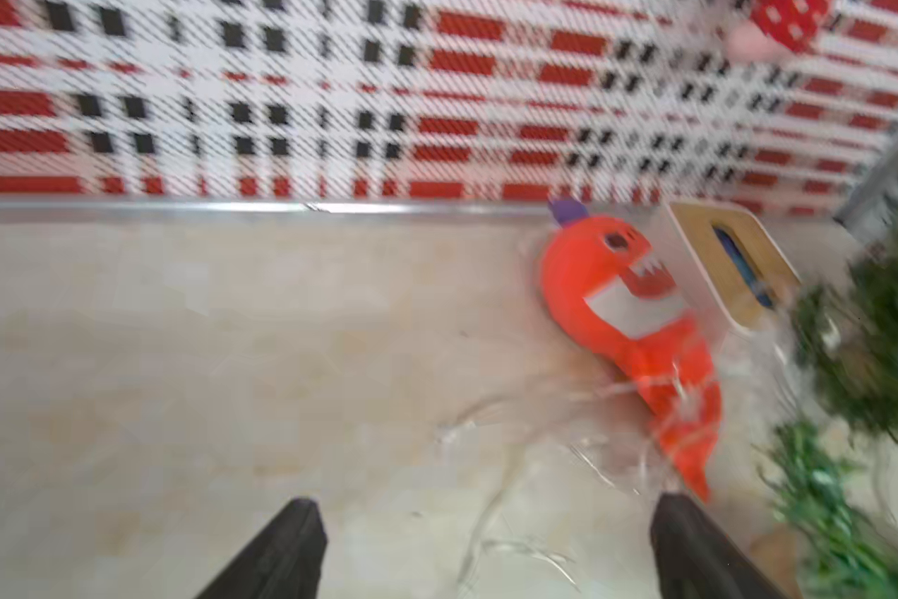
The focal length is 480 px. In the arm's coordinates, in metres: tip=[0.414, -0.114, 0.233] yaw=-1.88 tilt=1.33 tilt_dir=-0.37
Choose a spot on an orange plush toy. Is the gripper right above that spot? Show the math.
Orange plush toy: pixel (630, 318)
Going straight down, the gripper lands: below the picture
Gap right in the picture ≈ 0.152 m
Gap up in the picture ≈ 0.208 m
Picture right, in the arm's axes = (cos(yaw), sin(yaw)) = (cos(-1.88), sin(-1.88)) = (-0.304, -0.953)
Picture up, in the arm's axes = (-sin(yaw), cos(yaw)) = (0.953, -0.304)
Move = gap right × picture right + gap up × picture up = 0.152 × (-0.304, -0.953) + 0.208 × (0.953, -0.304) = (0.152, -0.208) m
Goal = tip + move = (0.414, -0.114) + (0.152, -0.208) = (0.566, -0.322) m
Length of the move = √(0.152² + (-0.208)²) = 0.258 m
Lined up (within 0.02 m)? 0.258 ≥ 0.02, so no
